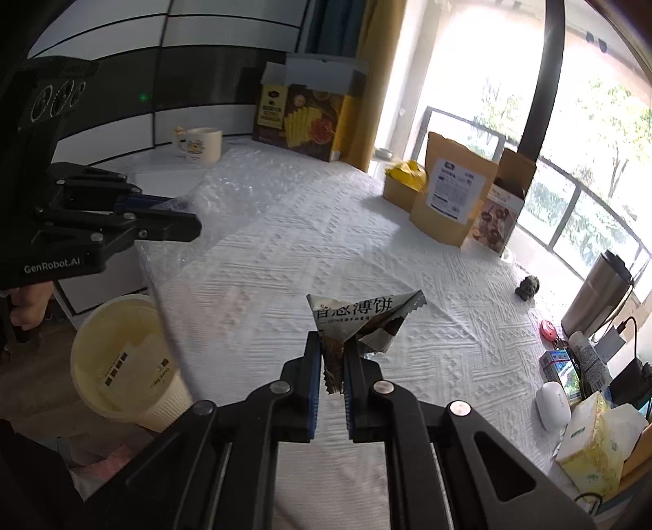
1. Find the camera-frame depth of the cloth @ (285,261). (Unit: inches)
12.0 in.
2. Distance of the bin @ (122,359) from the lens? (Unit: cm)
29.9 cm.
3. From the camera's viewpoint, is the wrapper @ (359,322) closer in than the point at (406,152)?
Yes.
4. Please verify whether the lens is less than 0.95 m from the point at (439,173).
Yes.
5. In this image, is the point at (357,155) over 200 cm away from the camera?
No.
